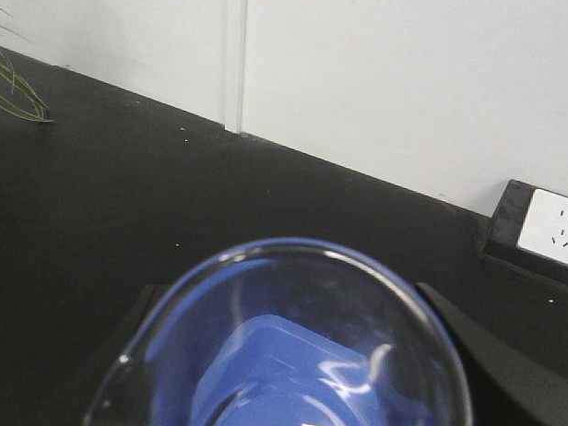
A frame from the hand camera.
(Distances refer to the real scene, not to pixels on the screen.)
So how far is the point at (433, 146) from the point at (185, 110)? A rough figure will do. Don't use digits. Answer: forty-four centimetres
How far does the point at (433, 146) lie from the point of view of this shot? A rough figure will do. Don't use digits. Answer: sixty-four centimetres
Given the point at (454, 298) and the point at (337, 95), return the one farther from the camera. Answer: the point at (337, 95)
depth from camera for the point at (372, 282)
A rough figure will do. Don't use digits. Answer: ten centimetres
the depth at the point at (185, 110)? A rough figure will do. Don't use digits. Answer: eighty-three centimetres
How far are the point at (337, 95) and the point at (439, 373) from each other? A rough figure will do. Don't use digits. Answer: sixty-two centimetres
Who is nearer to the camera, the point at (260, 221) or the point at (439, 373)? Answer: the point at (439, 373)
